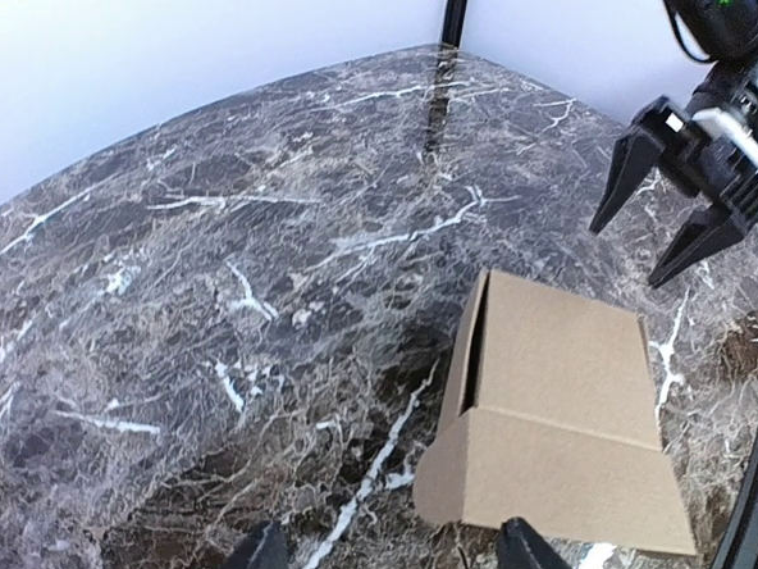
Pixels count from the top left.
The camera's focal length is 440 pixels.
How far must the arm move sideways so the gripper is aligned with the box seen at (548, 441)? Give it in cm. 6.6 cm right
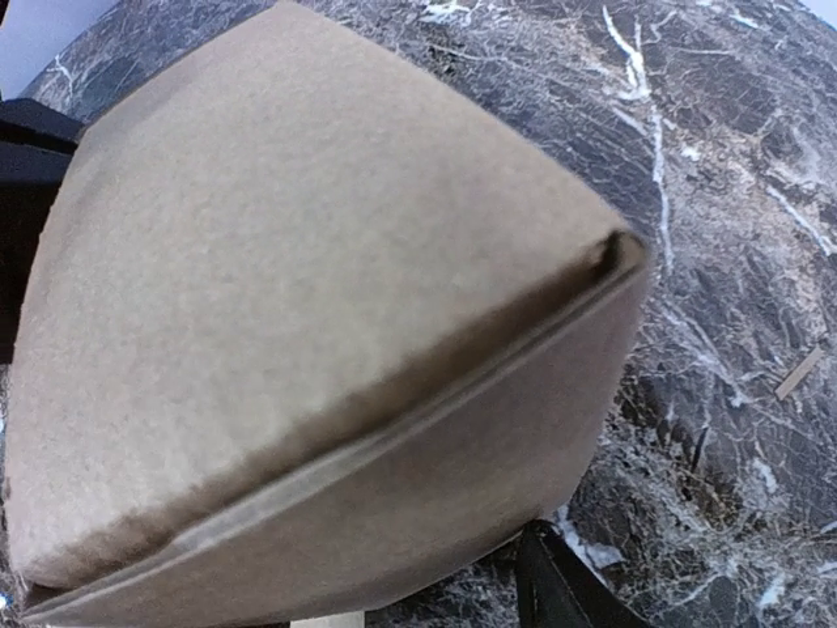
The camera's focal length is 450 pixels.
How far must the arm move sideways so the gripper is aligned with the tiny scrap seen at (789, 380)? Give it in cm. 14.5 cm right
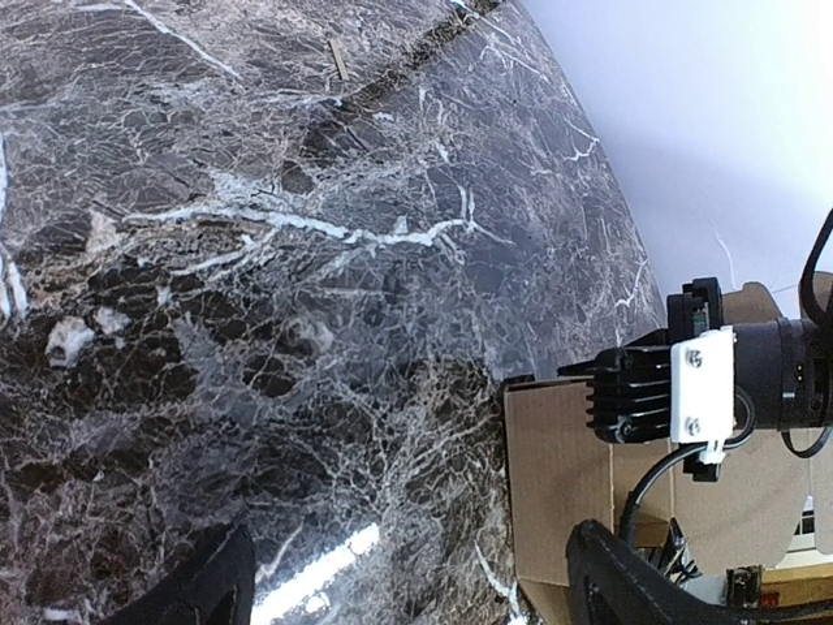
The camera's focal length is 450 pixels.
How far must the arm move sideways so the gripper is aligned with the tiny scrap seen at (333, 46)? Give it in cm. 4.4 cm left
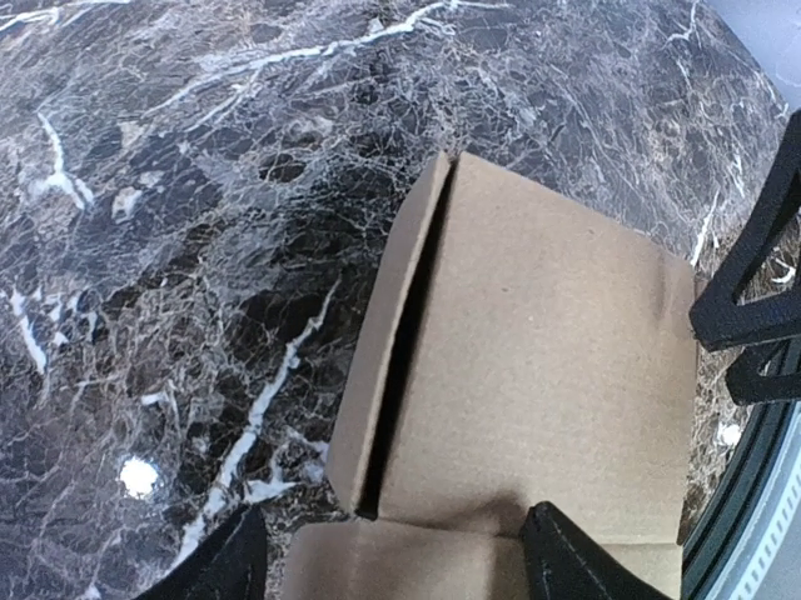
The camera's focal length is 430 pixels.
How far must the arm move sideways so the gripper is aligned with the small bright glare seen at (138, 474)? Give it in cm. 10.0 cm left
